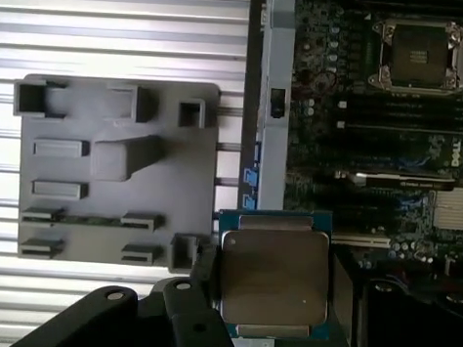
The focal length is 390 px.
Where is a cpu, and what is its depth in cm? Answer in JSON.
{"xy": [275, 272], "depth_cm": 15.5}
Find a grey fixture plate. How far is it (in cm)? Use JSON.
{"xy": [117, 175], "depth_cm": 29.0}
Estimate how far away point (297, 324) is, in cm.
15.5
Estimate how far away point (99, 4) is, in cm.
42.7
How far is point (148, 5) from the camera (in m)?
0.426
